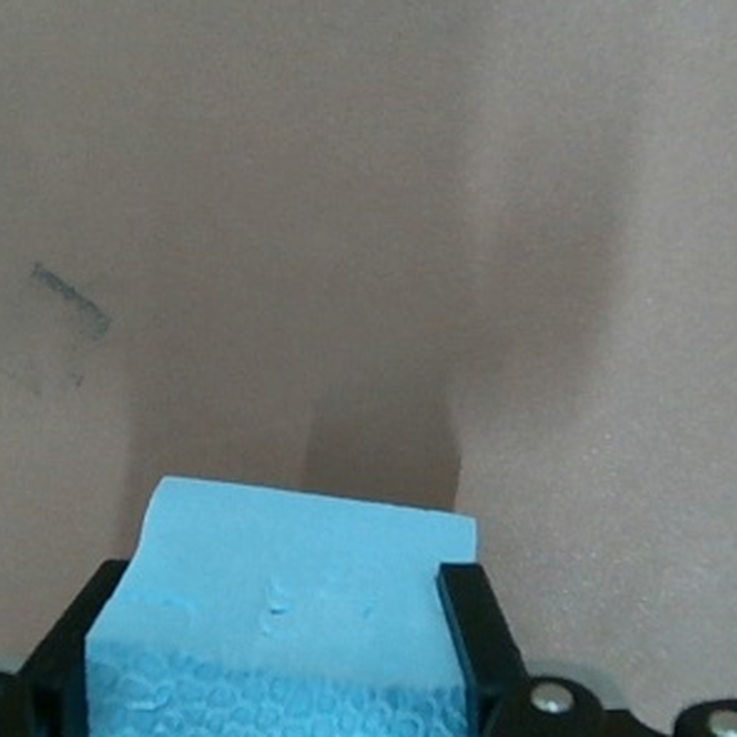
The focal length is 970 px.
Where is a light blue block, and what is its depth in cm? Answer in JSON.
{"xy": [275, 671], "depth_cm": 12.5}
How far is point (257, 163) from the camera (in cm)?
19.3
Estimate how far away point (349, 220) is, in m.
0.19
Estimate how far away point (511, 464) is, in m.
0.20
